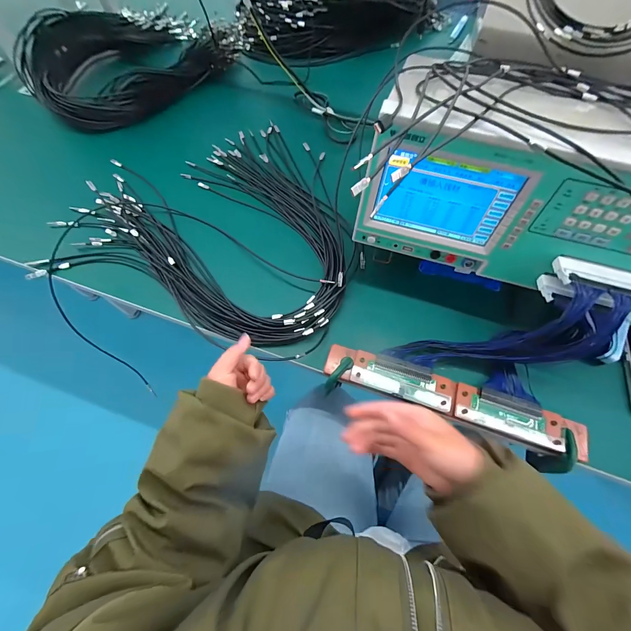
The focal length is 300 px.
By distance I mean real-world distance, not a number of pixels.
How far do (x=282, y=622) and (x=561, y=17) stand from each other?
36.47 inches

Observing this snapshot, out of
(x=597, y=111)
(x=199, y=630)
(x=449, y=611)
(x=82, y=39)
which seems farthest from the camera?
(x=82, y=39)

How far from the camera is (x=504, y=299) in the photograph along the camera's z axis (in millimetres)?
500

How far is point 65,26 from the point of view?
2.274 ft

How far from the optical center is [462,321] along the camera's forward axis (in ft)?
1.638

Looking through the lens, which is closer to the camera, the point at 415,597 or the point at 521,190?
the point at 415,597

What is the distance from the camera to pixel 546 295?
0.377m

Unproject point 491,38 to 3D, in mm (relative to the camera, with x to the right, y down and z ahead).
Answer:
(318, -499, 538)

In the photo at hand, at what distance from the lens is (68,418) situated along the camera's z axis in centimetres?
146.4

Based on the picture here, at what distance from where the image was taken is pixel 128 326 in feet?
2.953

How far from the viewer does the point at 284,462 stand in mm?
529

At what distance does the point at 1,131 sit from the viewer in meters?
0.797

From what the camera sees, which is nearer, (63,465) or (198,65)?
(198,65)

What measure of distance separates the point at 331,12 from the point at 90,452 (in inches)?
81.68

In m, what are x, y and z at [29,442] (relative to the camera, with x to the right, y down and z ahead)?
(-1.267, 0.564, 1.320)

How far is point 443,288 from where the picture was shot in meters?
0.537

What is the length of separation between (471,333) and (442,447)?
0.257 meters

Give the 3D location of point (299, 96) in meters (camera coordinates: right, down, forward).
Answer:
(-0.036, -0.506, 0.689)

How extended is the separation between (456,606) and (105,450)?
6.387ft

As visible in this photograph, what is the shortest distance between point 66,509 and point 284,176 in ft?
6.176

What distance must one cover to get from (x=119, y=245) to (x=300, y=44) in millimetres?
687

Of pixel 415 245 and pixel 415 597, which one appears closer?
pixel 415 597

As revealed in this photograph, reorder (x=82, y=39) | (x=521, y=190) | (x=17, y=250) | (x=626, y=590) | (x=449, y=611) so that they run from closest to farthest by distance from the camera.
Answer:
(x=449, y=611) → (x=626, y=590) → (x=521, y=190) → (x=82, y=39) → (x=17, y=250)
